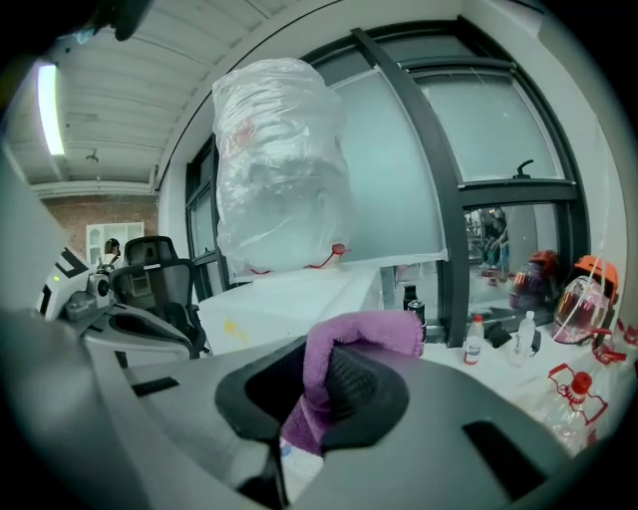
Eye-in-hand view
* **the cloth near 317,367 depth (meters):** 0.090
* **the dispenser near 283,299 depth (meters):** 0.174
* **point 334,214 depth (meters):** 0.213
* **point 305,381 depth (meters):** 0.092
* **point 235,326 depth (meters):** 0.169
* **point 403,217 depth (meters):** 0.644
